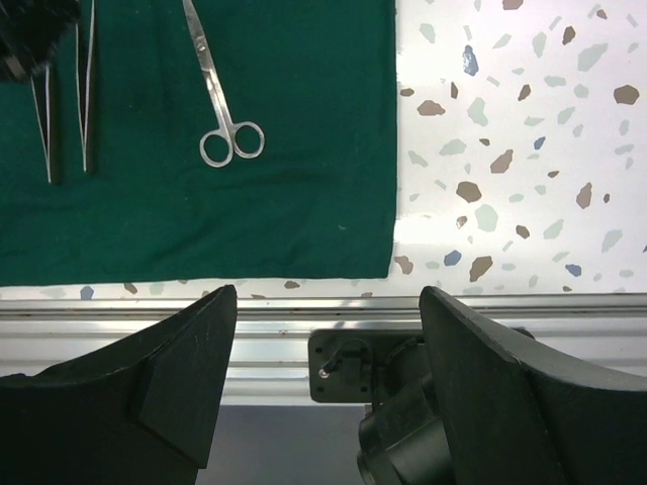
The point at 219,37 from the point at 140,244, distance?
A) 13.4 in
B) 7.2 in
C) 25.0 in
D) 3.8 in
B) 7.2 in
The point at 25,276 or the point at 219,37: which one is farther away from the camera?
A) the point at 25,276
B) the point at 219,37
A) the point at 25,276
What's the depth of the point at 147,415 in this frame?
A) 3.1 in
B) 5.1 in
A) 3.1 in
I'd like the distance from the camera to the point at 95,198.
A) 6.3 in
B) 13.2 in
B) 13.2 in
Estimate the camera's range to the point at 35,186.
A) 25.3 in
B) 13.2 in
B) 13.2 in
